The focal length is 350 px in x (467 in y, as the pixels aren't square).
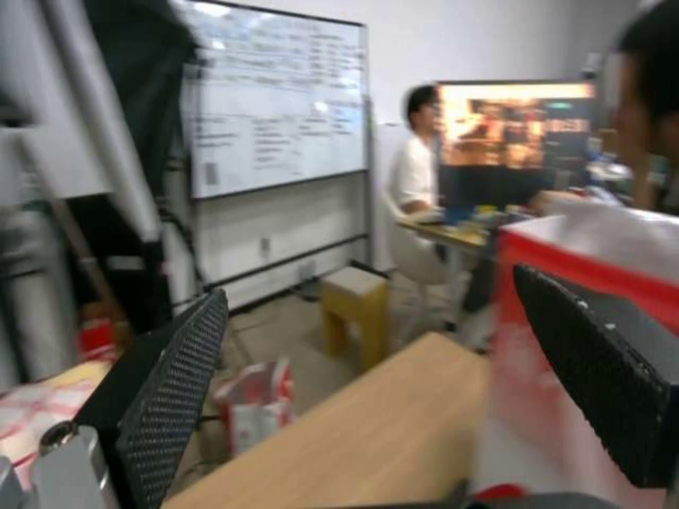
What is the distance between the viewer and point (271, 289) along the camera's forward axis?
2757 mm

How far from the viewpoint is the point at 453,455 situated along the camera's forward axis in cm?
50.6

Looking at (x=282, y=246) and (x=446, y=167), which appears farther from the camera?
(x=282, y=246)

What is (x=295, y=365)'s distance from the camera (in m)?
2.070

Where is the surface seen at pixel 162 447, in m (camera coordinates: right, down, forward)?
(-0.043, 0.035, 0.083)

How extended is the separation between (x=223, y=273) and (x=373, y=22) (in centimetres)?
190.7

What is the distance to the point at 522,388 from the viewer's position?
31.6cm

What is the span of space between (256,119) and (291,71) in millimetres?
357

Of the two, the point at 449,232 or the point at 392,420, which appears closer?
the point at 392,420

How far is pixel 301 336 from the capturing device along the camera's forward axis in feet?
7.682

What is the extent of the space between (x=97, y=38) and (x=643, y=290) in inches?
40.63

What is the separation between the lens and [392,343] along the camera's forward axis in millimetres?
2082

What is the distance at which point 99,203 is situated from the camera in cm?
202.7

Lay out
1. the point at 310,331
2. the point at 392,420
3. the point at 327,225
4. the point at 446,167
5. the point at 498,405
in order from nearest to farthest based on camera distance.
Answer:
the point at 498,405 < the point at 392,420 < the point at 446,167 < the point at 310,331 < the point at 327,225

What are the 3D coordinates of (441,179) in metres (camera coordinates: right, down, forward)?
(0.397, -0.224, 1.311)

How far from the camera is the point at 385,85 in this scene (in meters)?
2.968

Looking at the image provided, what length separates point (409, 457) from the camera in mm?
506

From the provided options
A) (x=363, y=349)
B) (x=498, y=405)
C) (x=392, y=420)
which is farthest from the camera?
(x=363, y=349)

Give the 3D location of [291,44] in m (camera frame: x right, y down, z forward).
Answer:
(-0.310, -1.074, 2.292)

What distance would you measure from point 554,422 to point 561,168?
1.241 metres

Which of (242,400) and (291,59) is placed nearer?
(242,400)

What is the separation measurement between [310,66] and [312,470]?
7.476 ft

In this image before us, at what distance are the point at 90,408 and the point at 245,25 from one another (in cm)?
234.4
